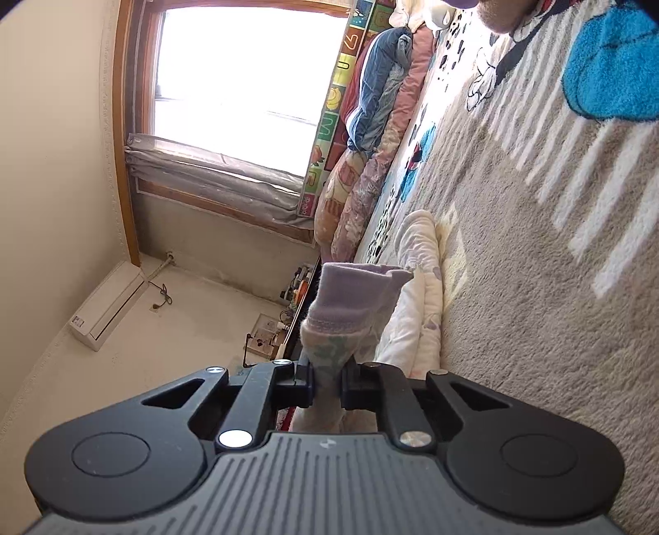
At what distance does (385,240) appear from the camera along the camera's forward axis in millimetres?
672

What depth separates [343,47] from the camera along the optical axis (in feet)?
4.06

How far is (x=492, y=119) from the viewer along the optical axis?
0.718 feet

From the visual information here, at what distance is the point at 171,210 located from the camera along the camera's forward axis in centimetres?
226.6

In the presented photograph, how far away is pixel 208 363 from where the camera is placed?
2.09 meters

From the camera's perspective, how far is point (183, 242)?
2.46 metres

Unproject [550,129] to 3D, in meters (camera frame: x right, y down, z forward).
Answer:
(0.129, -0.085, 0.125)

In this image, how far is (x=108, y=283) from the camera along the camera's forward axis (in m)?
2.12

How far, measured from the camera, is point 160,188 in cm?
212.7

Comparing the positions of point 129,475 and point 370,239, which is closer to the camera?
point 129,475

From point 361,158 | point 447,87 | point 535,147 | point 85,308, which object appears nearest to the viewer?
point 535,147

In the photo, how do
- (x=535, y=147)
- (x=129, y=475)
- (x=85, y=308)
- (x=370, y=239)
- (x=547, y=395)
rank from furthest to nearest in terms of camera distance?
(x=85, y=308), (x=370, y=239), (x=535, y=147), (x=547, y=395), (x=129, y=475)

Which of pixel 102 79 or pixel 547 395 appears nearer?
pixel 547 395

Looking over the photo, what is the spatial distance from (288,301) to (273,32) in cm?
197.5

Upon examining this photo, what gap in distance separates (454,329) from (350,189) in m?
1.26

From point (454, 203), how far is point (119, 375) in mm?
2362

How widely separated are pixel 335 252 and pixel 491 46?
1.31m

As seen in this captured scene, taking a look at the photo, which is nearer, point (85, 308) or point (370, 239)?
point (370, 239)

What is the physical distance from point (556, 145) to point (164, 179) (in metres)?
2.35

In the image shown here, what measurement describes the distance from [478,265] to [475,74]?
27.2cm

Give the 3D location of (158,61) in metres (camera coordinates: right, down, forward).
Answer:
(-1.140, -1.481, 1.481)

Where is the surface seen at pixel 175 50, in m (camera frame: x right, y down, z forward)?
(-0.984, -1.495, 1.426)

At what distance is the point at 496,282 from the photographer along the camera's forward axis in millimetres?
159
